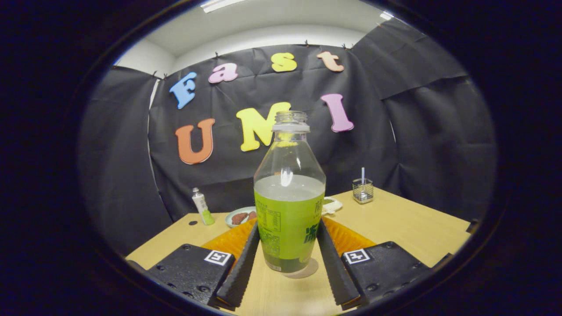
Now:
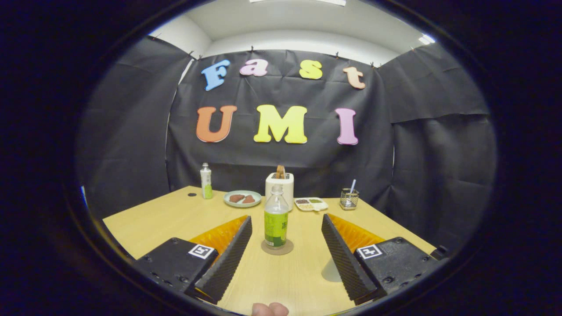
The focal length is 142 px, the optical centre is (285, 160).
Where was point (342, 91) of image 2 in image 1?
[322, 77]
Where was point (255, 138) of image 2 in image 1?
[243, 148]
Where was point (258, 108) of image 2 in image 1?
[237, 114]
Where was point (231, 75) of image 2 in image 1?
[201, 86]
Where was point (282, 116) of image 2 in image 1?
[265, 117]
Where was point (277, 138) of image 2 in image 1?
[266, 142]
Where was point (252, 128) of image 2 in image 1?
[237, 138]
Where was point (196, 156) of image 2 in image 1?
[187, 181]
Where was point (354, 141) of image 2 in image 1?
[350, 126]
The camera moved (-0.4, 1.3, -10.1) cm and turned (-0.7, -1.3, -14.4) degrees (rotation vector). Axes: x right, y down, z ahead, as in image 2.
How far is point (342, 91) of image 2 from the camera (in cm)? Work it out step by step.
In image 1: (322, 77)
Lens distortion: too large to triangulate
Depth ~ 88.6 cm
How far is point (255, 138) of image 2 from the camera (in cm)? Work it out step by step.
In image 1: (243, 148)
Lens distortion: small
Without the rotation = (243, 148) rotated by (0.7, 1.3, 14.4) degrees = (251, 137)
Disparity in x = 251 - 255 = -4 px, too small to triangulate
Depth ~ 89.1 cm
